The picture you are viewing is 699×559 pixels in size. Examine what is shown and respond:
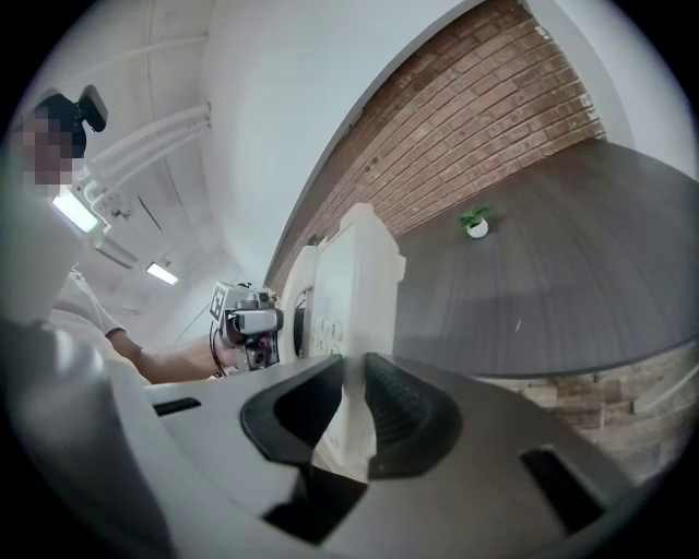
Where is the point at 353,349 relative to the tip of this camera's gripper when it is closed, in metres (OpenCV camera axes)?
(0.006, -0.001, 0.002)

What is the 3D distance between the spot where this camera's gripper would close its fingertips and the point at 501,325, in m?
0.281

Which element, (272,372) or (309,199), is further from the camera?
(309,199)

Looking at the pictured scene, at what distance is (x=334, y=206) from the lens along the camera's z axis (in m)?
1.192

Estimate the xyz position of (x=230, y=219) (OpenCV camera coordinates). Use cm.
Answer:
(-190.6, -85.8, 213.2)

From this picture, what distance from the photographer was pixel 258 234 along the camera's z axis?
1906 mm

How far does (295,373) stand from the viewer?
7.0 cm

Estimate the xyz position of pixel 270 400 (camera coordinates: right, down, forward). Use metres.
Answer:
(-0.031, 0.046, 0.048)

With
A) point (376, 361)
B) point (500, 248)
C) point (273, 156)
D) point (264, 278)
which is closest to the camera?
point (376, 361)

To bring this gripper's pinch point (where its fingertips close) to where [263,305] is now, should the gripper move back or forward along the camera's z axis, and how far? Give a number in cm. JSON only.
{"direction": "forward", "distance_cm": 16.1}

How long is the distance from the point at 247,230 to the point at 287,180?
4.706 feet

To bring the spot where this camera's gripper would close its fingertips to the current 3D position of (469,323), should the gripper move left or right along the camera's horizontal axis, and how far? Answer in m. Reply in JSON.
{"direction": "right", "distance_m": 0.228}

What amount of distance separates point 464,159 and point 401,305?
0.720 metres

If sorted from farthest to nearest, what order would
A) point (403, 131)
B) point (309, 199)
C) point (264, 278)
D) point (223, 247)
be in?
point (223, 247), point (264, 278), point (309, 199), point (403, 131)

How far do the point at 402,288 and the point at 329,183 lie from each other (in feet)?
3.036

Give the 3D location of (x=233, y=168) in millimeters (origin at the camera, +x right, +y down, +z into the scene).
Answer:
(-1198, -1057, 1243)

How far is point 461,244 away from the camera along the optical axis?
47.4cm

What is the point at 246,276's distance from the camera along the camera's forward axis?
395.9 cm

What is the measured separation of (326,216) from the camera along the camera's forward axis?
1307 millimetres

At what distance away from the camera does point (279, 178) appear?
3.485 feet

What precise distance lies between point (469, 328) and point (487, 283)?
0.375 feet

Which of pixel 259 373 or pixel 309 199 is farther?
pixel 309 199

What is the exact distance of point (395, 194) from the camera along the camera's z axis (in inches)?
34.99

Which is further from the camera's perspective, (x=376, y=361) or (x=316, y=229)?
(x=316, y=229)

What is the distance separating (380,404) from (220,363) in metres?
0.325

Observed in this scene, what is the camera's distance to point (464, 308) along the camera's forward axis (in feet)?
1.006

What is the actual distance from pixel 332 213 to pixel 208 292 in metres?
4.265
